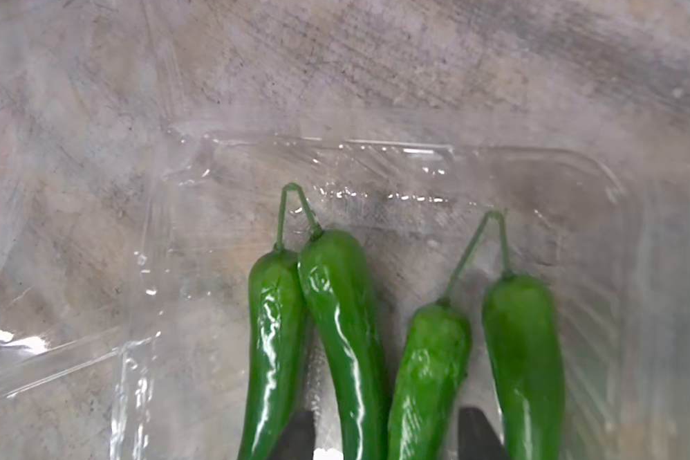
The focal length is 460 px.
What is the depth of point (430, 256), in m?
0.17
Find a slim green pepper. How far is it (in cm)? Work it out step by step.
Position in the image: (507, 310)
Opposite edges: (492, 369), (562, 359)
Size in pixels = sqrt((562 - 492)**2 + (369 - 359)**2) = 71 px
True size ~ 1.9 cm
Distance = focal length * true size / size in pixels = 460 * 1.9 / 71 = 12.3 cm
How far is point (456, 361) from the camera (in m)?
0.14
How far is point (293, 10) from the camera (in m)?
0.19
